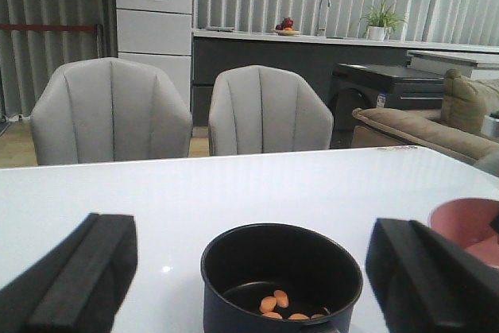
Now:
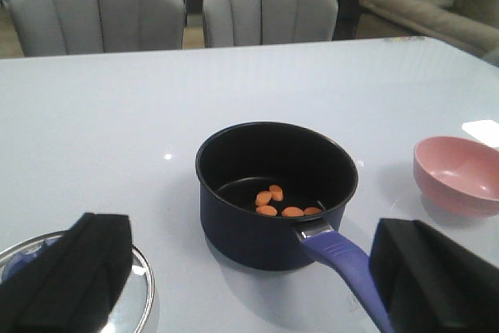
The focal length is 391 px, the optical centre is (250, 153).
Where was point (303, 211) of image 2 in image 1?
[309, 317]
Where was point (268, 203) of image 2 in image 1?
[273, 310]
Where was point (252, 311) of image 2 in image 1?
out of view
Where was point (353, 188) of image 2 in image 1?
[359, 289]
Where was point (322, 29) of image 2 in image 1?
[319, 140]
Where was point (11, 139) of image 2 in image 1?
[18, 243]
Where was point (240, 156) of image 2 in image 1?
[244, 258]
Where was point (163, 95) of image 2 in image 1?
[169, 200]
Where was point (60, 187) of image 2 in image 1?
hidden
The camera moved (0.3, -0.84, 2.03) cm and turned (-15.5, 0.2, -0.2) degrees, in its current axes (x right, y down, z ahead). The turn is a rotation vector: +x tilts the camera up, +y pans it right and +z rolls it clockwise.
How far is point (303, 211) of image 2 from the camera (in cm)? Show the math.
In image 1: (309, 317)
Lens distortion: small
With the camera's turn undone = (309, 317) rotated by (15.5, -0.2, 0.2) degrees = (303, 203)
Disparity in y = 203 - 211 = -8 px, too small to triangulate
Depth: about 48.8 cm
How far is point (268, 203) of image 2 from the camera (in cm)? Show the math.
In image 1: (273, 310)
Lens distortion: small
With the camera's turn undone = (273, 310) rotated by (15.5, -0.2, 0.2) degrees = (270, 197)
Disparity in y = 197 - 203 = -6 px, too small to triangulate
Depth: about 49.5 cm
